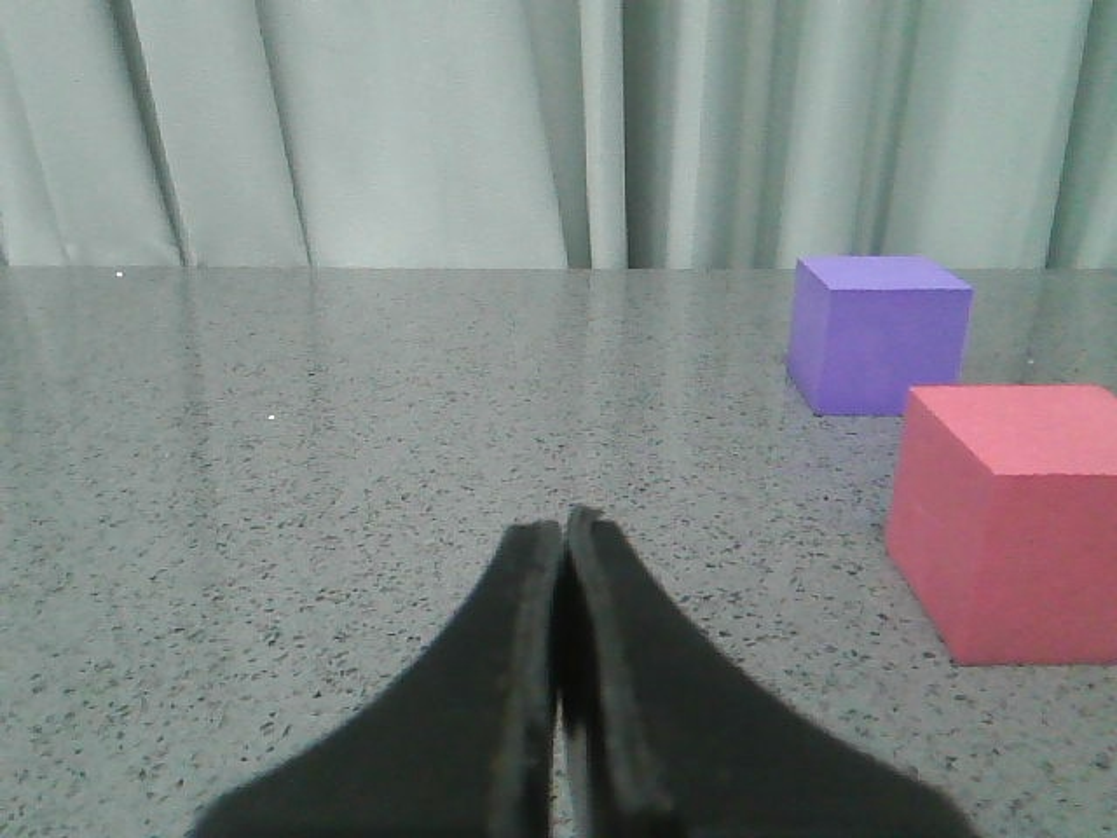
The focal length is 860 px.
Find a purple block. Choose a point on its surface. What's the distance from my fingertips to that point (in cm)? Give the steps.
Where the fingertips would meet: at (556, 628), depth ≈ 11.6 cm
Purple block: at (878, 322), depth ≈ 37.5 cm
Forward = object depth − fingertip depth = 37.5 − 11.6 = 25.9 cm
Right of the fingertips ≈ 13.9 cm
Down from the fingertips ≈ -6.0 cm
Distance = √(forward² + right² + down²) = √(25.9² + 13.9² + (-6.0)²) = 30.0 cm
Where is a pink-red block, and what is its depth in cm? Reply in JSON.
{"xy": [1002, 519], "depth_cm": 22.2}
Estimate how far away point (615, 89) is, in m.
0.604
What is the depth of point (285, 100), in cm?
61.7
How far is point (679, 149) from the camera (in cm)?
62.5
